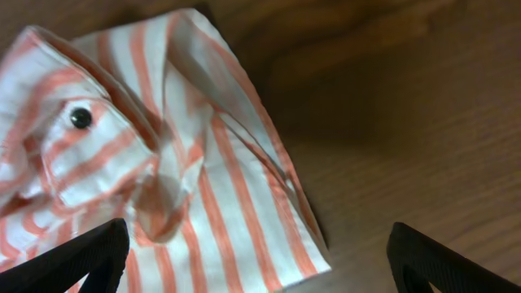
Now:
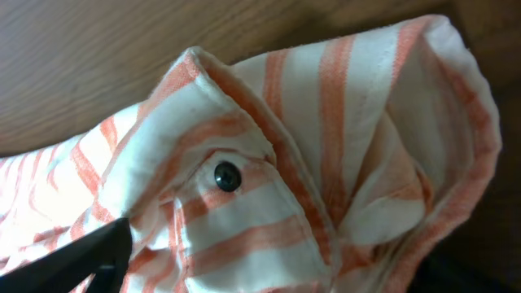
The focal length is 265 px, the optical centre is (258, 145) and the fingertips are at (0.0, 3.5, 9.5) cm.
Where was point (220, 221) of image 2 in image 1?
[80, 150]
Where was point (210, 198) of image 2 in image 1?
[70, 136]
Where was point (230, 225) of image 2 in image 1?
[88, 151]
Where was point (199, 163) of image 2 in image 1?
[56, 109]
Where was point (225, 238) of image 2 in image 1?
[85, 160]
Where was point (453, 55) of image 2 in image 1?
[209, 31]
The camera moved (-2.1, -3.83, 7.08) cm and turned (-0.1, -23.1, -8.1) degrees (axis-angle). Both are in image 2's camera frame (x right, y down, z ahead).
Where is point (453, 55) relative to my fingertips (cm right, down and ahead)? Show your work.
Match in image 1: (209, 31)
Lens distortion: small
Without the rotation = (209, 31) rotated by (0.1, 23.1, 8.1) degrees = (334, 30)
Parallax in x = 334 − 453 = -119 px
Pixels from centre = 334 − 258 = 76 px
Depth = (focal length × move right − pixels from centre × move ahead) / parallax = (265 × (-2.1) − 76 × 7.08) / (-119) = (-556.5 − 538.08) / (-119) = -1094.58 / (-119) = 9.2 cm
Right of the camera ≈ 6.9 cm
Down from the camera ≈ -3.1 cm
Offset = (right, down, depth) − fingertips = (6.9, -3.1, 9.2) − (0.0, 3.5, 9.5) = (6.9, -6.6, -0.3) cm
Would closing now pinch that exact spot? no
